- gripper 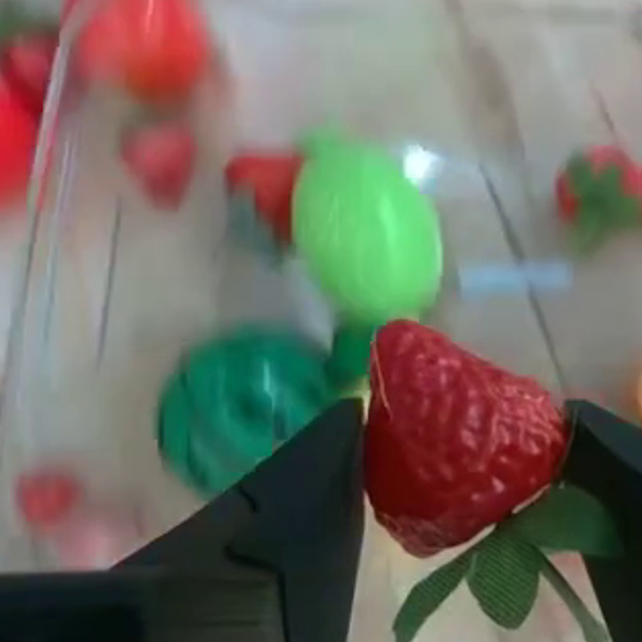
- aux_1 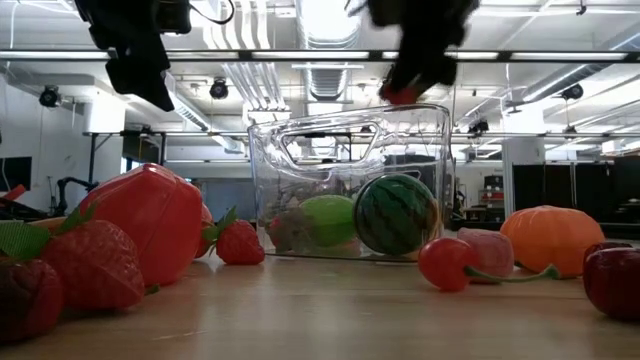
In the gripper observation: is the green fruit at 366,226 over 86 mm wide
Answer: No
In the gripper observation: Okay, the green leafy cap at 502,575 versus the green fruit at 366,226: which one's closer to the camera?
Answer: The green leafy cap
